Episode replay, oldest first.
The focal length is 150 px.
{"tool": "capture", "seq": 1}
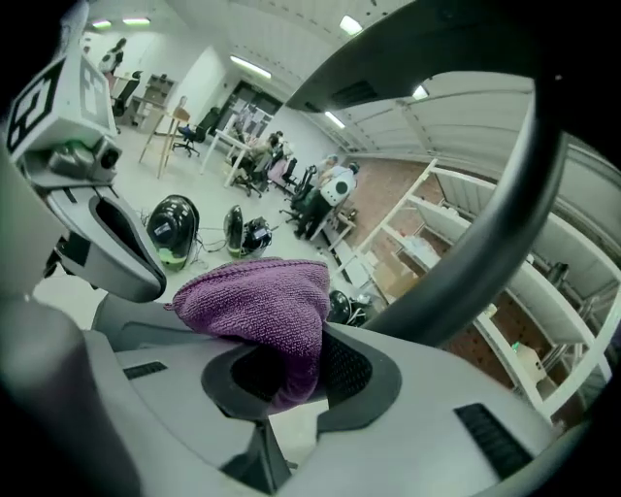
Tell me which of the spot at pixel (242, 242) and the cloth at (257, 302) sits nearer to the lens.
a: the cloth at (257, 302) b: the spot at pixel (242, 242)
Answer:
a: the cloth at (257, 302)
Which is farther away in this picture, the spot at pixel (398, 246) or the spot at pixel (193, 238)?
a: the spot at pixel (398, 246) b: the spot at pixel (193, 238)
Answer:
a: the spot at pixel (398, 246)
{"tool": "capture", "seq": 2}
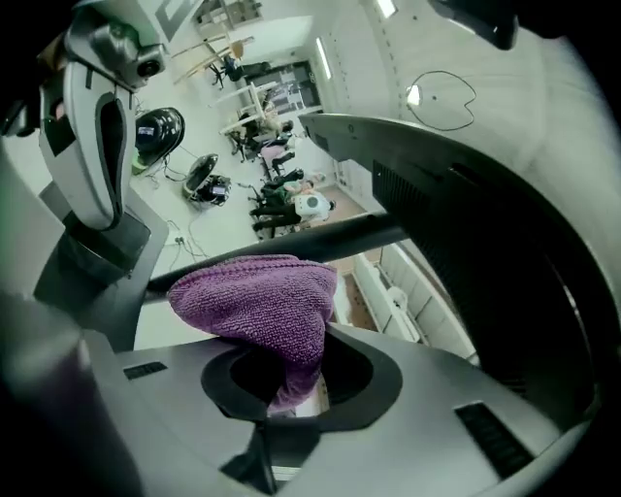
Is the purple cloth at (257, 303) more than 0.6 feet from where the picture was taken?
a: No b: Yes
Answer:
a: No
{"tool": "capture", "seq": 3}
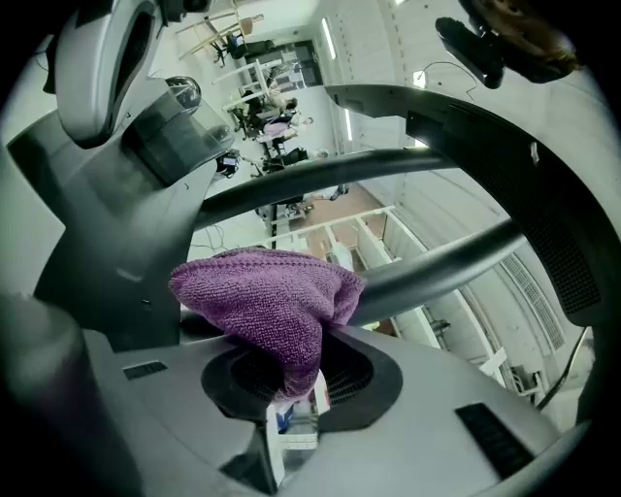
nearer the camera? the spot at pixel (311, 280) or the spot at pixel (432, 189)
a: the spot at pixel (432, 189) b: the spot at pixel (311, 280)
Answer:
b: the spot at pixel (311, 280)
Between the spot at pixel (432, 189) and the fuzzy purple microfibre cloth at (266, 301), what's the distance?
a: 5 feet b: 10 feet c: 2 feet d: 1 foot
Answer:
b: 10 feet
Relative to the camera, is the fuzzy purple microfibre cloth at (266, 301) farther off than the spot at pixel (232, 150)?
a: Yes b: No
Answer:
b: No
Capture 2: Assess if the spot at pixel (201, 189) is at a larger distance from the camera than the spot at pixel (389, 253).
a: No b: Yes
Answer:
a: No
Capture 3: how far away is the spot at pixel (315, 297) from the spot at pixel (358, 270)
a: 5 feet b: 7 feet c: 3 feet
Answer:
b: 7 feet
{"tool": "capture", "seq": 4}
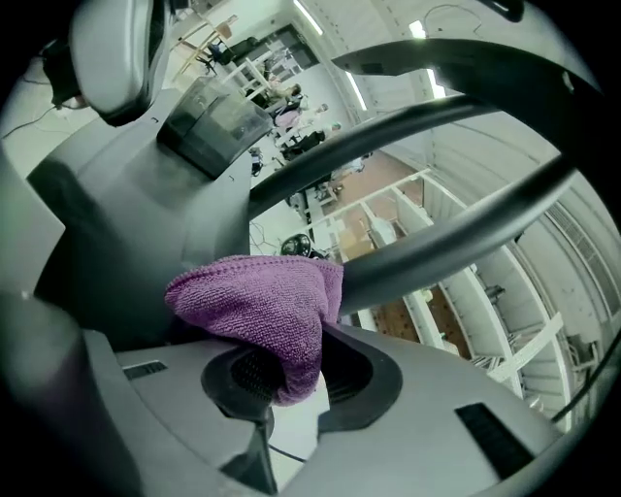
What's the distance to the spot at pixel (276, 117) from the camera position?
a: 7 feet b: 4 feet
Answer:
a: 7 feet
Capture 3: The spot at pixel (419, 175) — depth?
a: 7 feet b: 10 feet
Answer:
a: 7 feet
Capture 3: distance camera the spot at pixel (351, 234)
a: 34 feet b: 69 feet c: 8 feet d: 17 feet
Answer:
c: 8 feet
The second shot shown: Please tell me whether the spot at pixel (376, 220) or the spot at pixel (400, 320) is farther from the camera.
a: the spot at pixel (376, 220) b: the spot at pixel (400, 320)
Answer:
b: the spot at pixel (400, 320)
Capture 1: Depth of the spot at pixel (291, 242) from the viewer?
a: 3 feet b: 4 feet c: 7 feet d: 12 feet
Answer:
c: 7 feet
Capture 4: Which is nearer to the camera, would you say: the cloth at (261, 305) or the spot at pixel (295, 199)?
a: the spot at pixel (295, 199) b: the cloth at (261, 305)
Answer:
b: the cloth at (261, 305)
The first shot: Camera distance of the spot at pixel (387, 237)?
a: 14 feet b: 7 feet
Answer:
b: 7 feet
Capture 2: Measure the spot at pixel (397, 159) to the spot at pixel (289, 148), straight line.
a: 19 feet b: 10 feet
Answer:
b: 10 feet
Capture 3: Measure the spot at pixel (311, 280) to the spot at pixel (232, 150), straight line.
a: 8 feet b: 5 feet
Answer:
b: 5 feet
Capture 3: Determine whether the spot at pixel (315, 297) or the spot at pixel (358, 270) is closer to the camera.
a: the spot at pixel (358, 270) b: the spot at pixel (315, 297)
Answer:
b: the spot at pixel (315, 297)
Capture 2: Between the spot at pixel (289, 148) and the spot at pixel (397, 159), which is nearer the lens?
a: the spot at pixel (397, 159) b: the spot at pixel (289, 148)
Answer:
a: the spot at pixel (397, 159)
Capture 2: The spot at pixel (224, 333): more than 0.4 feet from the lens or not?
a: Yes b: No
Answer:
b: No
